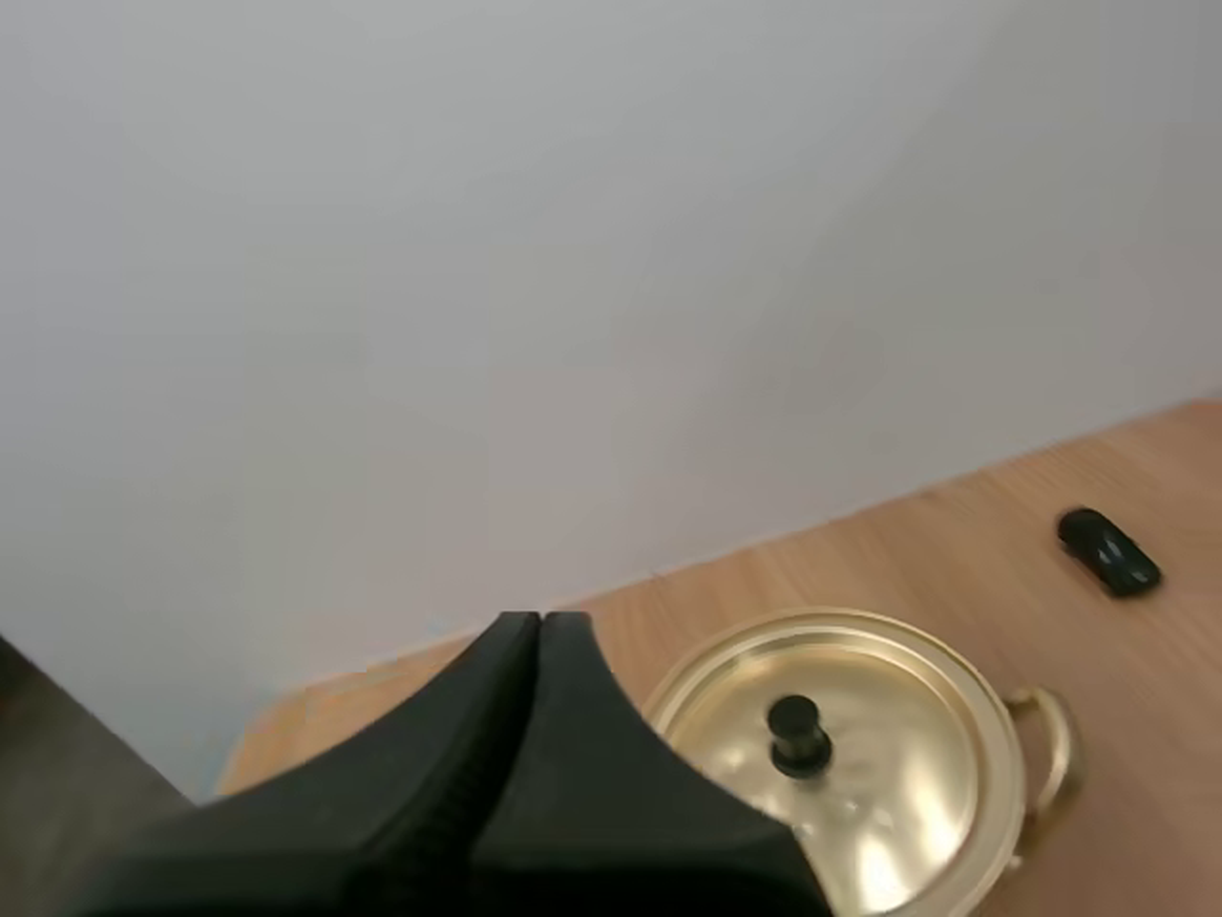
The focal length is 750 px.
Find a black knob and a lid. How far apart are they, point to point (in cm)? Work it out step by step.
Black knob: pixel (799, 740), depth ~ 30.1 cm
Lid: pixel (842, 721), depth ~ 32.5 cm
Gap across the image ~ 2.5 cm
Depth gap = 32.5 - 30.1 = 2.4 cm
Total distance = sqrt(gap across the image**2 + depth gap**2) = sqrt(2.5**2 + 2.4**2) = 3.5 cm
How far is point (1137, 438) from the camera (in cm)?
52.4
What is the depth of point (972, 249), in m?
0.47
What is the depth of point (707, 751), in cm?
34.0
